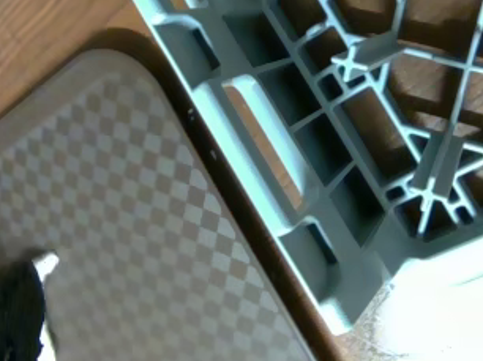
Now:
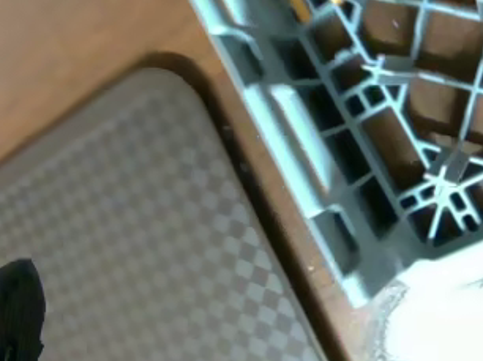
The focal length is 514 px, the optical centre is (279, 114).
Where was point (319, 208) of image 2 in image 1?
[288, 227]
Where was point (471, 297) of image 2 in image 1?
[469, 291]
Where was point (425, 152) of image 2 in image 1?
[412, 137]
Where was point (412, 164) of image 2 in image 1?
[398, 149]
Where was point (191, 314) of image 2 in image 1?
[170, 307]
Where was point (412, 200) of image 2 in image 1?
[399, 192]
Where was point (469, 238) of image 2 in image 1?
[464, 234]
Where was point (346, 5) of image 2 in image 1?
out of view
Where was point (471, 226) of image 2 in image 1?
[465, 218]
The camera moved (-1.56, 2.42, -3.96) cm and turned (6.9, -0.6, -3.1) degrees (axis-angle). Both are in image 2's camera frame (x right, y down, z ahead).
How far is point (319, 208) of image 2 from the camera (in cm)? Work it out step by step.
Match in image 1: (288, 227)
Lens distortion: small
Without the rotation = (288, 227) rotated by (-6.9, 0.6, 3.1) degrees = (286, 294)
Shift in y = 294 − 208 = 86 px
Pixels from centre = 294 − 114 = 180 px
Depth = (focal length × move down − pixels from centre × move ahead) ÷ shift = (514 × 2.42 − 180 × (-3.96)) ÷ 86 = (1243.88 − (-712.8)) ÷ 86 = 1956.68 ÷ 86 = 22.8 cm
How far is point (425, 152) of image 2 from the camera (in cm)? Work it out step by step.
Match in image 1: (412, 137)
Lens distortion: small
Without the rotation = (412, 137) rotated by (-6.9, 0.6, 3.1) degrees = (416, 207)
Shift in y = 207 − 152 = 55 px
Pixels from centre = 207 − 114 = 93 px
Depth = (focal length × move down − pixels from centre × move ahead) ÷ shift = (514 × 2.42 − 93 × (-3.96)) ÷ 55 = (1243.88 − (-368.28)) ÷ 55 = 1612.16 ÷ 55 = 29.3 cm
